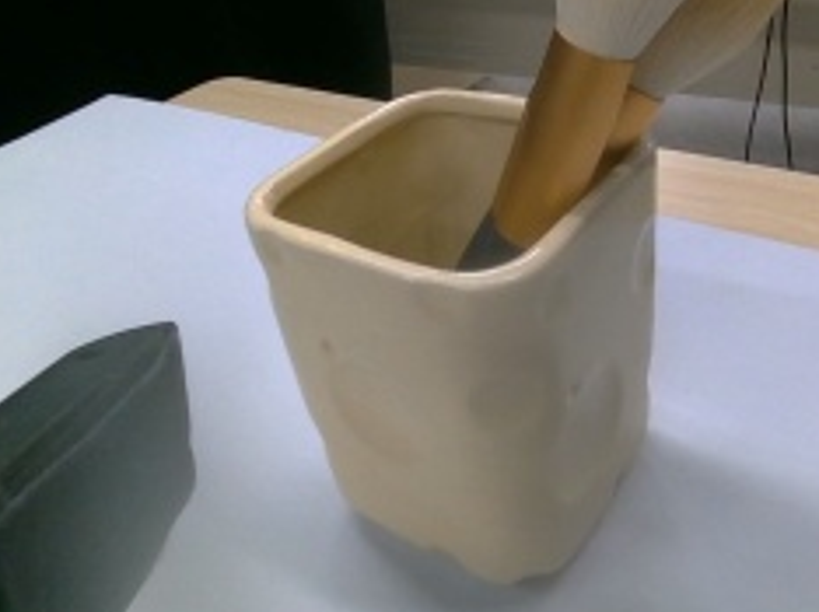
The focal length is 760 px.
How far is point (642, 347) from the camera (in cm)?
20.9
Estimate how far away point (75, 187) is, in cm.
45.6
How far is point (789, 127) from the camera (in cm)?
141.9
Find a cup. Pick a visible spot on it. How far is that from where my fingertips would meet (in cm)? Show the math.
Where the fingertips would meet: pixel (538, 343), depth ≈ 11.2 cm
Cup: pixel (470, 372), depth ≈ 15.7 cm
Forward = object depth − fingertip depth = 15.7 − 11.2 = 4.5 cm
Right of the fingertips ≈ -1.0 cm
Down from the fingertips ≈ 0.9 cm
Distance = √(forward² + right² + down²) = √(4.5² + (-1.0)² + 0.9²) = 4.7 cm
